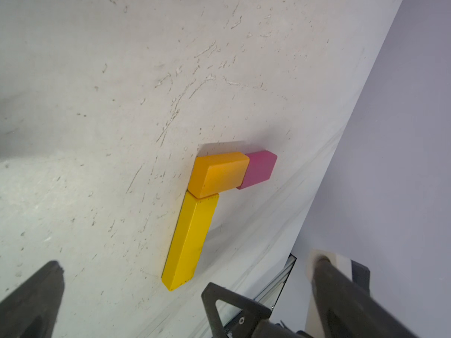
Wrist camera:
How much space is there between your fingertips and the pink block located at (262, 160) in centimeters?
17.9 centimetres.
how far do the fingers have to go forward to get to the yellow block located at (197, 208)
I need it in centimeters.
9.6 centimetres.
Q: lateral offset of the yellow block located at (197, 208) from the end effector's fingertips. I need it in centimeters.
0.6 centimetres right.
